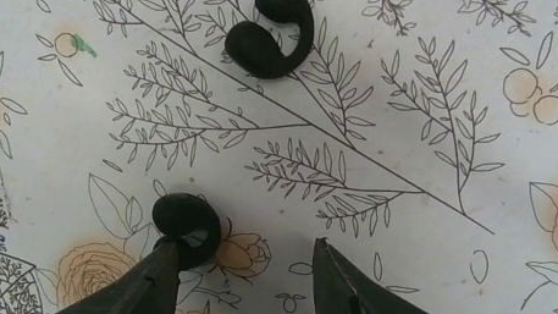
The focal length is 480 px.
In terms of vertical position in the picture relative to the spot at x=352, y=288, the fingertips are further up.
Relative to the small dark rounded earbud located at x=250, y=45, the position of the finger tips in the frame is lower.
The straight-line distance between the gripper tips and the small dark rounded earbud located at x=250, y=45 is 6.2 cm.
